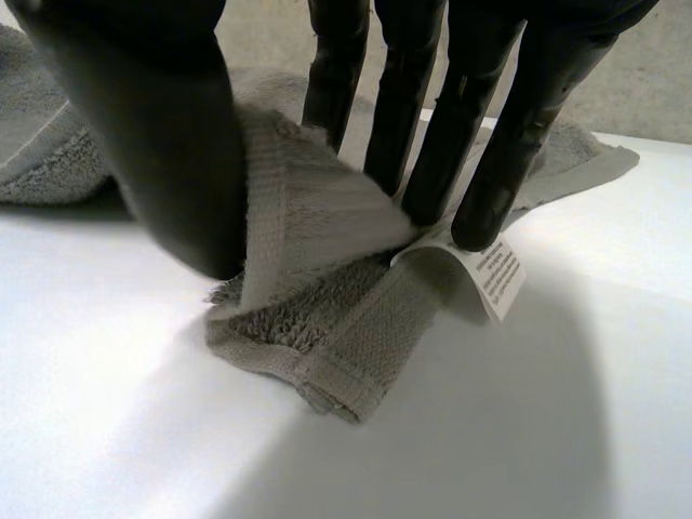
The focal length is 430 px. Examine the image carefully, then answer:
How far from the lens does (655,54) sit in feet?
1.76

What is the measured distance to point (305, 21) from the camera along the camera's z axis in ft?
2.43

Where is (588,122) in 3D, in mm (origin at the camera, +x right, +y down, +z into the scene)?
(348, -188, 595)

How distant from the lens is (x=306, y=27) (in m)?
0.74

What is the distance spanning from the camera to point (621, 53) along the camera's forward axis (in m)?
0.55

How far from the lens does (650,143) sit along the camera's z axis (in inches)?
21.57

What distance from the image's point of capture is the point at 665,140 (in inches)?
22.12

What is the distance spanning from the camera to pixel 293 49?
77.2 cm

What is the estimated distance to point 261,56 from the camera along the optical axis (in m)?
0.81
